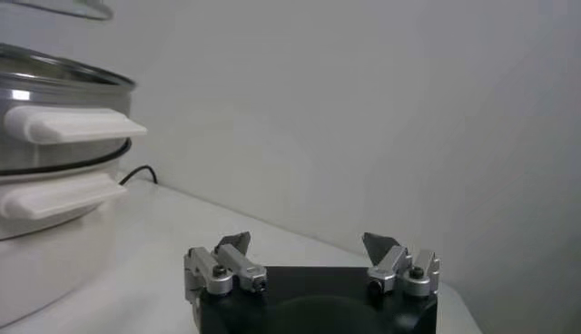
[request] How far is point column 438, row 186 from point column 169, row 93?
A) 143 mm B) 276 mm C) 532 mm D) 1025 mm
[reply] C
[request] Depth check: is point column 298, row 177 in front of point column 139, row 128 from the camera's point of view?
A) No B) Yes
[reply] A
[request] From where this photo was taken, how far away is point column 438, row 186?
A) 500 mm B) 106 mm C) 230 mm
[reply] A
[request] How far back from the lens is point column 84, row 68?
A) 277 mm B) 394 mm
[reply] B
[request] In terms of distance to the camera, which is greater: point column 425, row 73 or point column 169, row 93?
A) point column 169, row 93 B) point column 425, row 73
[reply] A
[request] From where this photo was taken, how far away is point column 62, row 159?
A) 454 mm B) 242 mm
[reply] B
